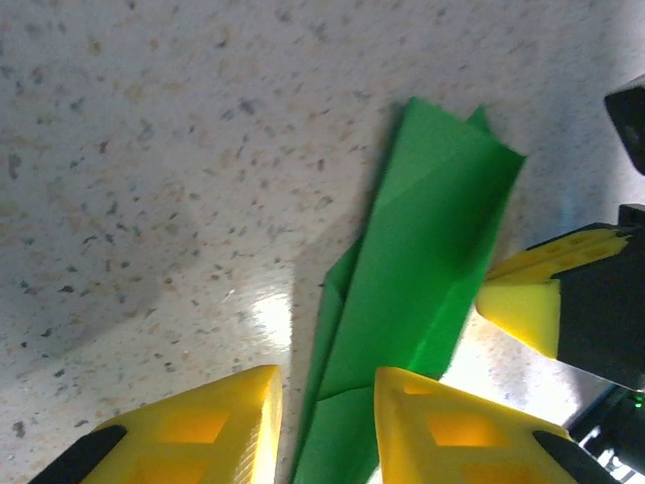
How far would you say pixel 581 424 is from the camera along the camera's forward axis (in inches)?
12.85

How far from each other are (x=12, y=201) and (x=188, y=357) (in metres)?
0.059

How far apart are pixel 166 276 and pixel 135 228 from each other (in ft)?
0.050

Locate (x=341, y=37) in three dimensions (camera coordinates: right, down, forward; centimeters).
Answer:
(0.6, -6.1, 11.9)

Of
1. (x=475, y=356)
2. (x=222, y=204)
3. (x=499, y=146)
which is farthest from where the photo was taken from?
(x=475, y=356)

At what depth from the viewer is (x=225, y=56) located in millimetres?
101

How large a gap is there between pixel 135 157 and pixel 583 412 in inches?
15.24

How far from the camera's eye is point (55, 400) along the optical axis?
97 millimetres

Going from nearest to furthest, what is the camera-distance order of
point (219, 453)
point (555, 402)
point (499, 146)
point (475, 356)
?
point (219, 453), point (499, 146), point (475, 356), point (555, 402)

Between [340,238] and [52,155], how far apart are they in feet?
0.277

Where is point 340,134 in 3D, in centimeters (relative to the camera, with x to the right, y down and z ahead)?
(0.6, -3.4, 12.7)

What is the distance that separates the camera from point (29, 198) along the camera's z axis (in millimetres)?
85

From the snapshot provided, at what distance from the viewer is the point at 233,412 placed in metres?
0.070

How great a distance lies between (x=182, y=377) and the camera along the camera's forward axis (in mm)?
115

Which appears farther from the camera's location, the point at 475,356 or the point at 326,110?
the point at 475,356

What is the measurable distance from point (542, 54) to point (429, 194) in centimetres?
9.2

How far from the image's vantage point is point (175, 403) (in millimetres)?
72

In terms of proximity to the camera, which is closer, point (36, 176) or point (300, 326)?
point (36, 176)

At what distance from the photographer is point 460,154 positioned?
154 millimetres

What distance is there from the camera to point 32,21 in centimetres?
7.9

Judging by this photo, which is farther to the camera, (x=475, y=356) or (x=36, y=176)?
(x=475, y=356)

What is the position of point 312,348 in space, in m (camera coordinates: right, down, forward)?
(-0.004, 0.037, 0.141)

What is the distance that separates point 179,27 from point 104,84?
2.2 cm
